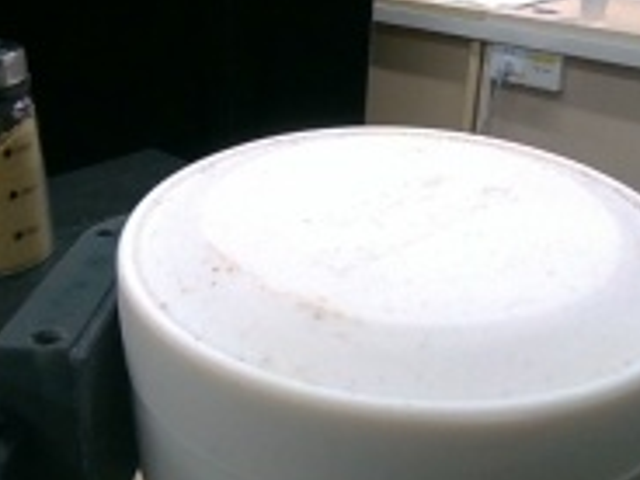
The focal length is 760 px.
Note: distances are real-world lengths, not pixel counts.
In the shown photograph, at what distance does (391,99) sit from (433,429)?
2.242 m

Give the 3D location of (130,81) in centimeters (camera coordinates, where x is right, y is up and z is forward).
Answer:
(-39.1, 32.6, 153.9)

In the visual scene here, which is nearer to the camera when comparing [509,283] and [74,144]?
[509,283]

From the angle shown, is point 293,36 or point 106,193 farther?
point 293,36

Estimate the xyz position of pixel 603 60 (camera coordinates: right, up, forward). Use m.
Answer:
(0.661, 0.419, 1.757)

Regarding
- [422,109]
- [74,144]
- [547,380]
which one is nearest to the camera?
[547,380]

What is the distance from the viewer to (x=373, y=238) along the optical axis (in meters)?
0.079

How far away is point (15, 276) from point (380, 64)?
1.951 m

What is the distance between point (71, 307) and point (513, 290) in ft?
0.149

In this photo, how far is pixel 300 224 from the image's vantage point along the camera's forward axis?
0.081 meters

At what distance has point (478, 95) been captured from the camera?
2036 mm

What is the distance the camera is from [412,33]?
2111mm

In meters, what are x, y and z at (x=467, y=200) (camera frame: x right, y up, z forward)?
(0.017, 0.005, 0.086)

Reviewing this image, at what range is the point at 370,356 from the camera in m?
0.064

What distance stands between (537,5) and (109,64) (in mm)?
1138

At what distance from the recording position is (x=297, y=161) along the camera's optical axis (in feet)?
0.304

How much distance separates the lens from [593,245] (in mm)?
79

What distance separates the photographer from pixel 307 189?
0.087 meters

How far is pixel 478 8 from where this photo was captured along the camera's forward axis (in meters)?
1.932

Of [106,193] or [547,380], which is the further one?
[106,193]

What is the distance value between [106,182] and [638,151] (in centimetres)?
156.6

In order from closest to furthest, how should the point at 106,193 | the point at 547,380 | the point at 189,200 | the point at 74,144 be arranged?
the point at 547,380 < the point at 189,200 < the point at 106,193 < the point at 74,144

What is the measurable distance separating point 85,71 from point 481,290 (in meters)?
1.510
